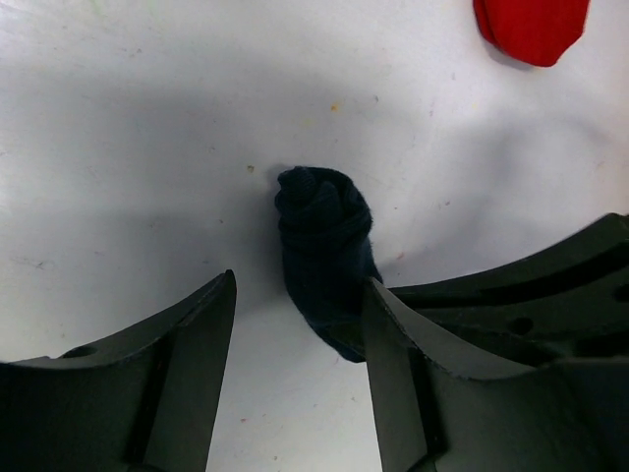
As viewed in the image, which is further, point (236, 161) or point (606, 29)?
point (606, 29)

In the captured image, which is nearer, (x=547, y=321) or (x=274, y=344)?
(x=547, y=321)

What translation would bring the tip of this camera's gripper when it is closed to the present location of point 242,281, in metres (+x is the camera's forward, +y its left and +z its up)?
(0.014, 0.024, -0.001)

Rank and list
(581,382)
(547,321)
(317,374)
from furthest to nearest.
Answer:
(317,374)
(547,321)
(581,382)

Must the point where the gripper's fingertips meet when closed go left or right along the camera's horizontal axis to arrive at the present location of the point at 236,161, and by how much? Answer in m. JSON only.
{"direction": "left", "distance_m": 0.023}

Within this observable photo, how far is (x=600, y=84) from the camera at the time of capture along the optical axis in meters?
0.263

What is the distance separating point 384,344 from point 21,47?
0.407 feet

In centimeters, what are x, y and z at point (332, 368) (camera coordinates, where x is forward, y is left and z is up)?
(21.6, -1.1, -7.3)

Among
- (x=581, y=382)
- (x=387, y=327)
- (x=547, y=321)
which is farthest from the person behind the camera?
(x=547, y=321)

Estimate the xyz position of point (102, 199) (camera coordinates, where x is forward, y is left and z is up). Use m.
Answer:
(0.124, 0.068, 0.013)

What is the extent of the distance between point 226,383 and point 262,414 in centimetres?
3.5

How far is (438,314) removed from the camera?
156mm

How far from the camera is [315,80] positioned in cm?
14.9

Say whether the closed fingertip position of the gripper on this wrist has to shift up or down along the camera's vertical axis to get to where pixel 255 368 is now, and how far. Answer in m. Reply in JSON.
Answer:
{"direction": "down", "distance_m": 0.045}

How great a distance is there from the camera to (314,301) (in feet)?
0.508

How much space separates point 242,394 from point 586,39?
11.35 inches

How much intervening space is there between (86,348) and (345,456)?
22.6cm

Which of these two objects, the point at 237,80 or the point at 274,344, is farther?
the point at 274,344

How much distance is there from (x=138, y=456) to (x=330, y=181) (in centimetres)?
9.9

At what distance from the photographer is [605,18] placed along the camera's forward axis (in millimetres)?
238

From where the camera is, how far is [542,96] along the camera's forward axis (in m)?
0.232

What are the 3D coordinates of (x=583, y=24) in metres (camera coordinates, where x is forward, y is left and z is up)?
(0.203, -0.144, 0.114)

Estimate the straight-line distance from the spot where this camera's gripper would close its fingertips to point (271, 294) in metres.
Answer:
0.029

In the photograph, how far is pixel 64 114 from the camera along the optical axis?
4.35 inches

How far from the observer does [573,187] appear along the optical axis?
295 mm

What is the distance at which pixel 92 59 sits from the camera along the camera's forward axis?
0.109 metres

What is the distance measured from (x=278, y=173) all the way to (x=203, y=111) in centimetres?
3.8
